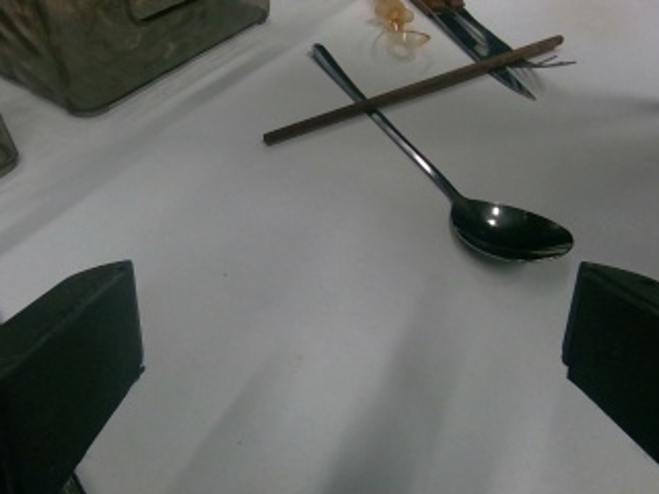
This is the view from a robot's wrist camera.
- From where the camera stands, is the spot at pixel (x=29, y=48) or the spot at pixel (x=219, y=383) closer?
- the spot at pixel (x=219, y=383)
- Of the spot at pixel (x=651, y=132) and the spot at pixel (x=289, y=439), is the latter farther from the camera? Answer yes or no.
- no
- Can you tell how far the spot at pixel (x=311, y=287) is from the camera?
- 16.2cm
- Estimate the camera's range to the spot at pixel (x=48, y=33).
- 16.7cm
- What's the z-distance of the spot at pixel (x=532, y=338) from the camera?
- 16.5cm
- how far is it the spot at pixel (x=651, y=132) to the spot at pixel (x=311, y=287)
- 24.4cm
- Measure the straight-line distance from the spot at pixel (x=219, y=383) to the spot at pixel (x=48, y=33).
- 14.9cm
